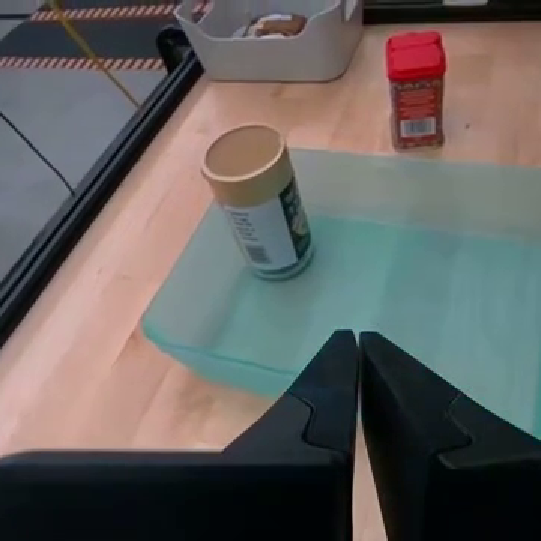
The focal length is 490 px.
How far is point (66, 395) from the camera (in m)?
0.368
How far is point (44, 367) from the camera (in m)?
0.387
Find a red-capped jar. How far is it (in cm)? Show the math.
Pixel: (414, 50)
Edges: (416, 32), (416, 146)
Size in pixels = 146 - 32 = 114 px
Physical size ~ 9.7 cm
Depth = focal length * physical size / size in pixels = 490 * 9.7 / 114 = 41.7 cm
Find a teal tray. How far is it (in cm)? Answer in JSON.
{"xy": [444, 269], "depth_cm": 37.3}
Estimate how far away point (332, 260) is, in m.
0.398
